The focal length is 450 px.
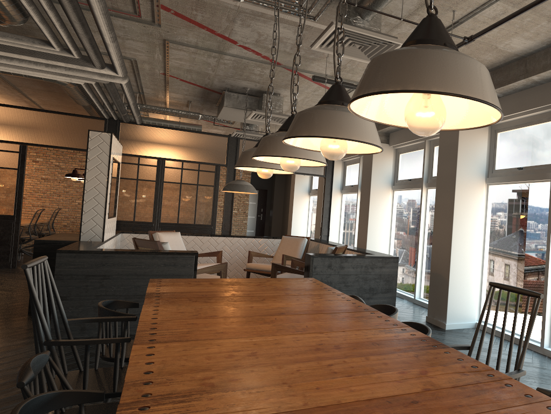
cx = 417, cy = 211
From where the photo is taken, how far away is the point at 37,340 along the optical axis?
1.90 metres

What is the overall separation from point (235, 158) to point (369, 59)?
18.8 feet

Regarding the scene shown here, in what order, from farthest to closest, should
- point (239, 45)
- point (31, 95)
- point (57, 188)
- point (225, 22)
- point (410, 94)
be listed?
point (57, 188) > point (31, 95) > point (239, 45) > point (225, 22) > point (410, 94)

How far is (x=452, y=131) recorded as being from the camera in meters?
5.69

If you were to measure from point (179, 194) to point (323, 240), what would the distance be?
133 inches

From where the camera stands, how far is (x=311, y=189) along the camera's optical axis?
43.0ft

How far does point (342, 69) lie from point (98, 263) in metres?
3.31

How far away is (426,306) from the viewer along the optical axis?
268 inches

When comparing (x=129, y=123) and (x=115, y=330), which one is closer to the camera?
(x=115, y=330)

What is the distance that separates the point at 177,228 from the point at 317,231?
2.93 meters

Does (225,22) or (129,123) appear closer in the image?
(225,22)

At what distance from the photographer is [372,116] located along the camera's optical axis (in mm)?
1157

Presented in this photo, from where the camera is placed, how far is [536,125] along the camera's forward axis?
17.0 feet

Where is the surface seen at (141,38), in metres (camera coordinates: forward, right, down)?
(4.88, -3.01, -1.89)

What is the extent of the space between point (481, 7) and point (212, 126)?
8025 mm

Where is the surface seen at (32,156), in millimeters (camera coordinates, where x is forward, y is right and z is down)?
(10967, -9448, -1356)

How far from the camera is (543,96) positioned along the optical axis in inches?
190

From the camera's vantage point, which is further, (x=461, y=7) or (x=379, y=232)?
(x=379, y=232)

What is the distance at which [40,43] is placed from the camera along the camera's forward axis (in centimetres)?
423

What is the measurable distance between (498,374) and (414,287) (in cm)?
585

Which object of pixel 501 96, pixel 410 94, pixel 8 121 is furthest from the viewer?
pixel 8 121

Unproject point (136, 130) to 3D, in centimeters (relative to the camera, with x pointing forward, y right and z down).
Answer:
(798, -501, -145)

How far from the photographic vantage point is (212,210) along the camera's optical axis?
9542 millimetres
